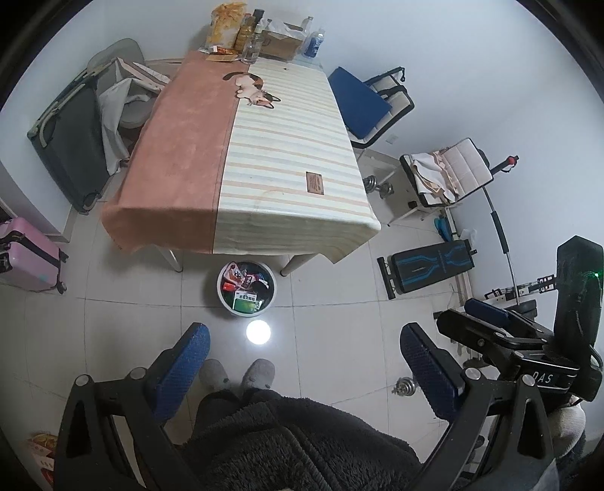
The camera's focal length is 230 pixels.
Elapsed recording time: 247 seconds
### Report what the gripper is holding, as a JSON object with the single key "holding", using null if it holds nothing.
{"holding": null}

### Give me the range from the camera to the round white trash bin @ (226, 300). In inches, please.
34.7 inches.

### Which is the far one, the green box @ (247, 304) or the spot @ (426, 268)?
The spot @ (426, 268).

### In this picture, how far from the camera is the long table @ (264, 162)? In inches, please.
23.2 inches.

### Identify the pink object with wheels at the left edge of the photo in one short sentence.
It is a pink rolling suitcase.

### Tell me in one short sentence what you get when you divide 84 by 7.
Dividing 84 by 7 gives 12.

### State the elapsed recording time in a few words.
247 seconds

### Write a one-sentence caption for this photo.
A cloth-covered table stands in a white-walled room with suitcases, chairs and a round bin on the tiled floor.

